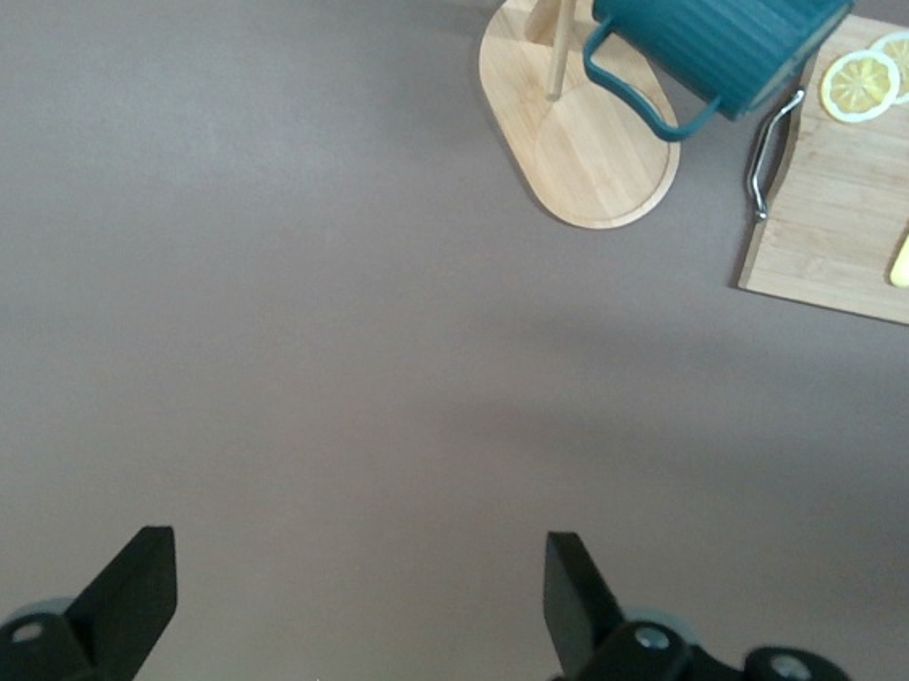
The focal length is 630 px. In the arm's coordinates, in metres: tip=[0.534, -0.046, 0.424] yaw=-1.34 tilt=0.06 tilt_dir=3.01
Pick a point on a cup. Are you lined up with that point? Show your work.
Cup: pixel (727, 18)
Where the gripper would land: (399, 332)
Offset right in the picture ≈ 0.163 m
Offset up in the picture ≈ 0.186 m
Picture right, in the arm's axes = (cos(yaw), sin(yaw)) = (cos(-1.34), sin(-1.34)) = (0.229, -0.973)
Picture up, in the arm's axes = (-sin(yaw), cos(yaw)) = (0.973, 0.229)
Move = offset right × picture right + offset up × picture up = 0.163 × (0.229, -0.973) + 0.186 × (0.973, 0.229) = (0.218, -0.116) m
Goal = tip + move = (0.534, -0.046) + (0.218, -0.116) = (0.752, -0.162) m
Length of the move = √(0.218² + (-0.116)²) = 0.247 m
Lined up (within 0.02 m)? 0.247 ≥ 0.02, so no
